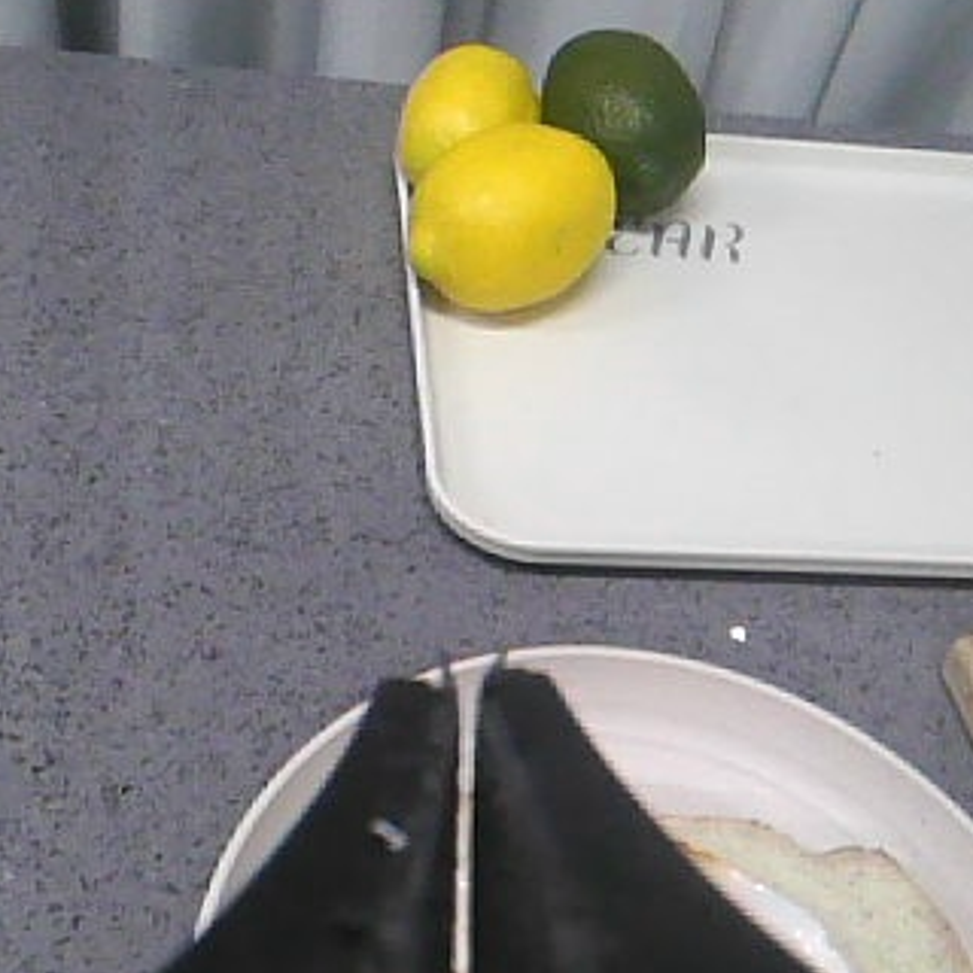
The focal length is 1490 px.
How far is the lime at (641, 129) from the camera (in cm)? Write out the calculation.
Physical span ≈ 7.4 cm
Endpoints: (569, 40), (686, 184)
Span in pixels = sqrt((686 - 569)^2 + (184 - 40)^2) = 186 px
Depth = focal length * physical span / span in pixels = 1490 * 7.4 / 186 = 59.3 cm
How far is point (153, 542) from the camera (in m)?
0.436
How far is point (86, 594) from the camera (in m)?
0.418
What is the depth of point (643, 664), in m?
0.389
